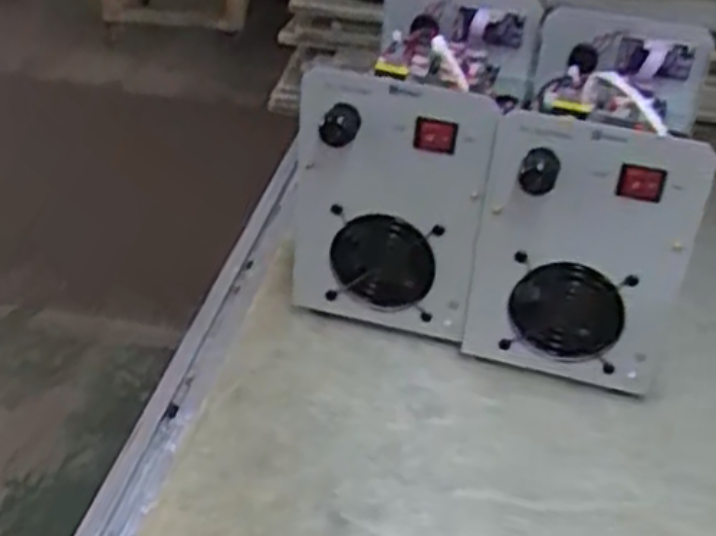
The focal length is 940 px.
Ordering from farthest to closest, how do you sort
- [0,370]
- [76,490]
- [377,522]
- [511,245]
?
[0,370] > [76,490] > [511,245] > [377,522]

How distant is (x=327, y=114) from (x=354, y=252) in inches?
5.10

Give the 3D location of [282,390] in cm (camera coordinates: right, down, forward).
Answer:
(-5.8, 9.4, 72.1)

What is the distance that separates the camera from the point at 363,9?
3.405ft

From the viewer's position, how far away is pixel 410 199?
715 mm

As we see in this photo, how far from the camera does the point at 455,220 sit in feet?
2.355

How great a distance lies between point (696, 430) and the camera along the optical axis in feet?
2.364

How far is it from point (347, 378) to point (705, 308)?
1.086ft

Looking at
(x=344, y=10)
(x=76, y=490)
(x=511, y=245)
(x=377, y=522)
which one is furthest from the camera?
(x=76, y=490)

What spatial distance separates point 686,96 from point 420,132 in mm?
365

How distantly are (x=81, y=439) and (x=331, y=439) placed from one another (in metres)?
1.113

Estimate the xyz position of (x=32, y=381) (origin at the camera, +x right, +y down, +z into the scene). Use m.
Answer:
(-0.642, 0.224, 1.862)

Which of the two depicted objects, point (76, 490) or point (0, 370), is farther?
point (0, 370)

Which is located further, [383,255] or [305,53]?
[305,53]

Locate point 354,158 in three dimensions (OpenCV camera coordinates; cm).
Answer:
(-0.3, -8.3, 71.9)

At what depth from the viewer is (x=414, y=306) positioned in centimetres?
77.4

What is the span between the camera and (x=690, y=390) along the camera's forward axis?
29.61 inches

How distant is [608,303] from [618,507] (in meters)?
0.157

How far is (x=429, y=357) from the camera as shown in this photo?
77.3 centimetres

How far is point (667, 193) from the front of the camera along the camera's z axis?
660 millimetres

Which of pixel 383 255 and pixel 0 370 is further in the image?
pixel 0 370

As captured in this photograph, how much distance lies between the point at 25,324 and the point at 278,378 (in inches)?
56.94

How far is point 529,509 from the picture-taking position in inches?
25.08
